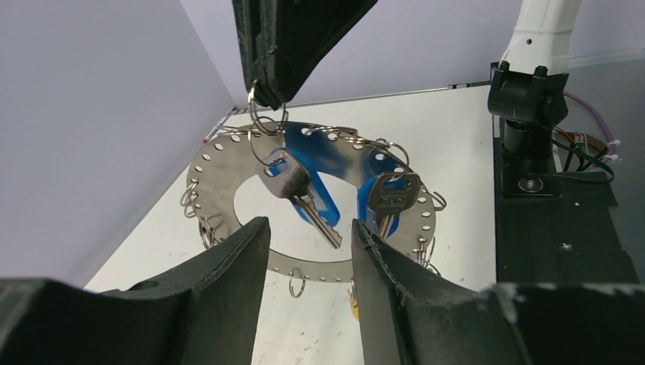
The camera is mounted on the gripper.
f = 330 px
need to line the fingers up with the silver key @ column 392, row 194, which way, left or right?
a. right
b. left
a

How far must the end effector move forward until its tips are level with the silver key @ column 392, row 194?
1.3 cm

